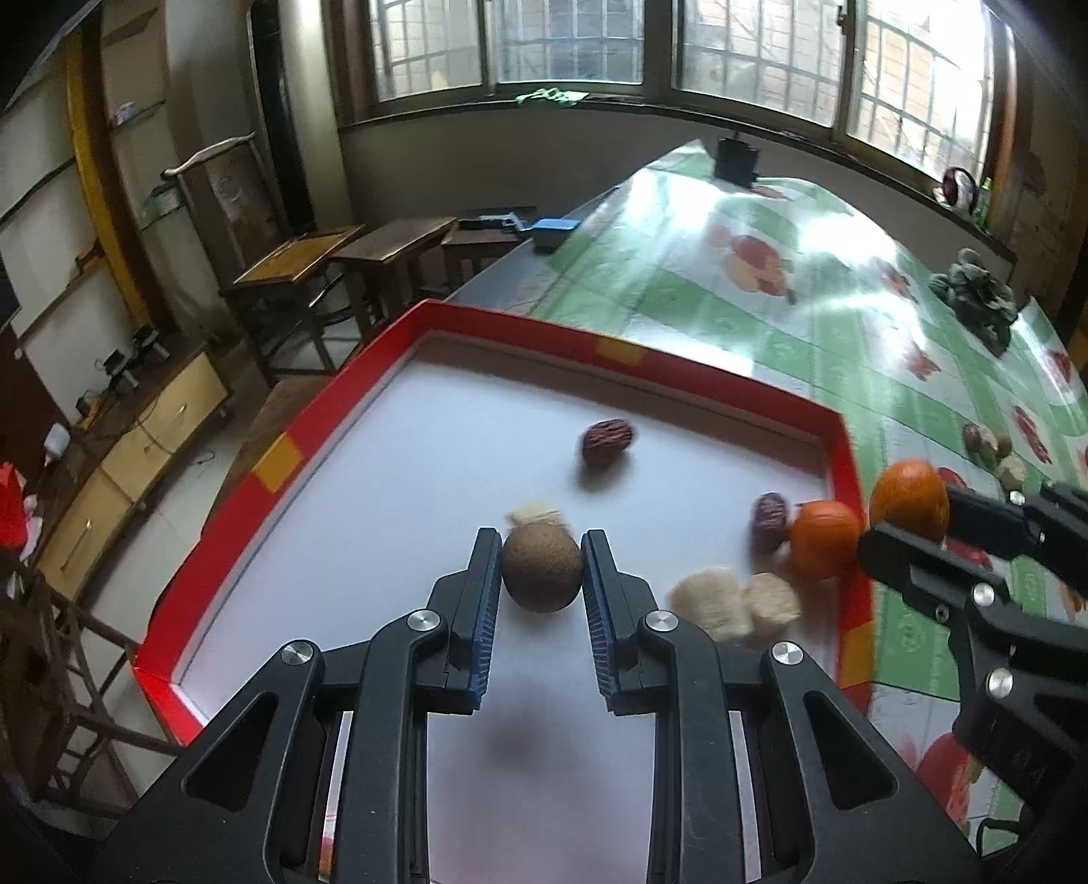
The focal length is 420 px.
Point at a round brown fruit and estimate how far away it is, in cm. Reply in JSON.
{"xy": [542, 570], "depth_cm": 10.7}
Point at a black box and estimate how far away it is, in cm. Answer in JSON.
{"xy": [735, 160], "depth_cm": 40.1}
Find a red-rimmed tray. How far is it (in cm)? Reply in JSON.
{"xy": [844, 477], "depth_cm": 17.3}
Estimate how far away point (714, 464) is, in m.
0.197
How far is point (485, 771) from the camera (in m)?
0.108
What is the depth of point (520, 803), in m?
0.101
